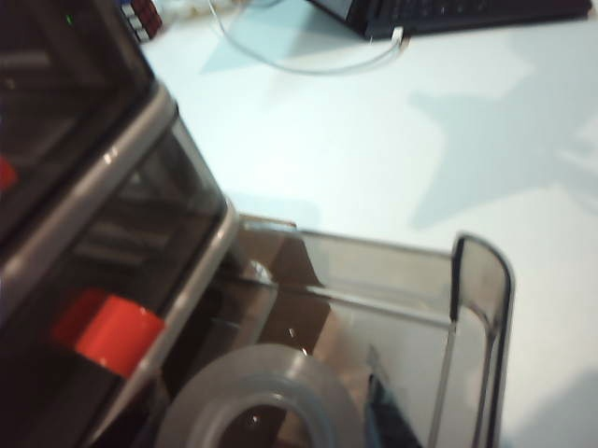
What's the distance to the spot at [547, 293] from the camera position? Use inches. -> It's about 10.0 inches away.
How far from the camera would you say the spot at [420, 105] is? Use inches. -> About 15.5 inches from the camera.
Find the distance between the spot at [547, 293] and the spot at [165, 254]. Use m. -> Estimated: 0.224 metres.
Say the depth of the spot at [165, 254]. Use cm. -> I'd say 13.5 centimetres.
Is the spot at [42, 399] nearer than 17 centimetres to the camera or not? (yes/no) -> Yes.
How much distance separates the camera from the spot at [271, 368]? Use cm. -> The depth is 11.2 centimetres.
